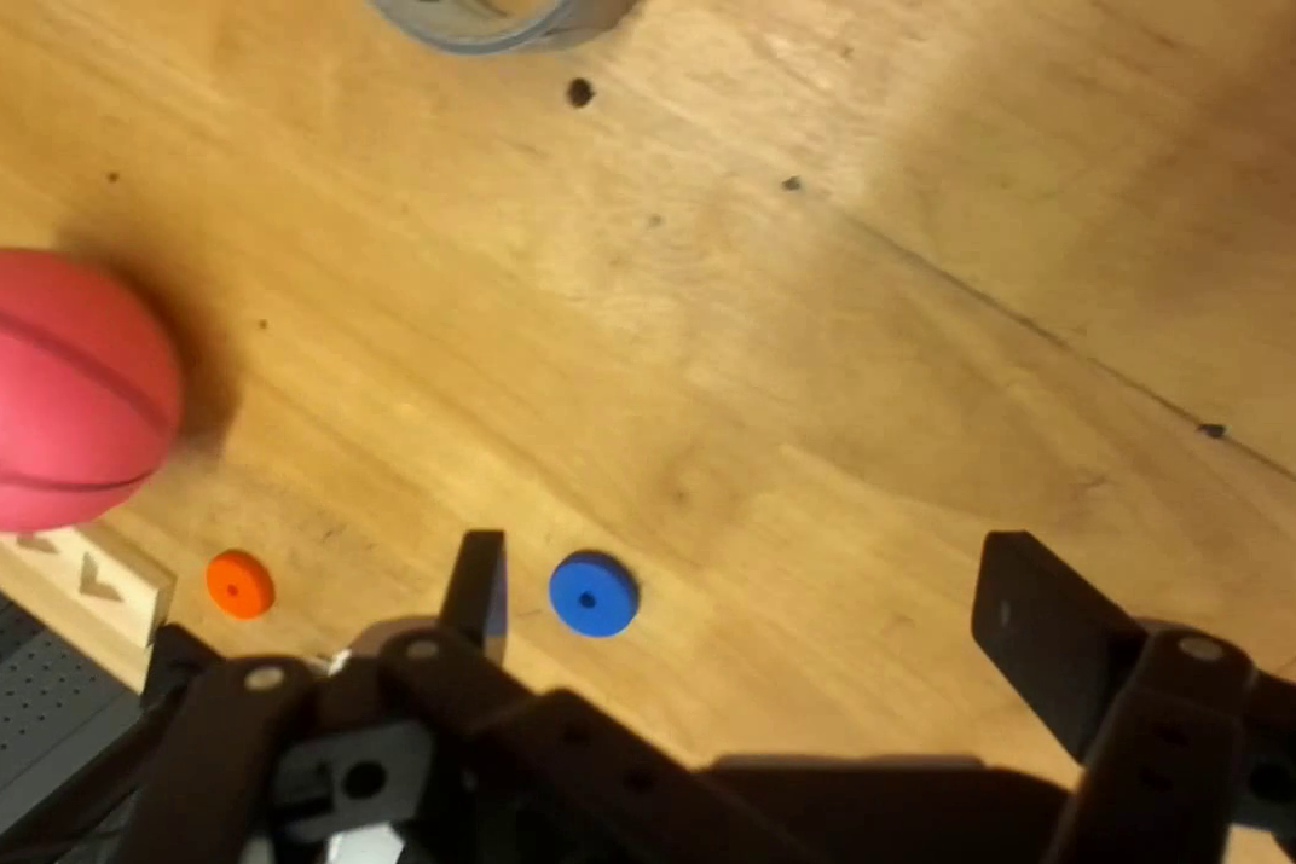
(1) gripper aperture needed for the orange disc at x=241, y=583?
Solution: 39 mm
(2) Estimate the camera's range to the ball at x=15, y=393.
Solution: 326 mm
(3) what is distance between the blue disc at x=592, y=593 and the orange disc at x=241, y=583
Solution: 199 mm
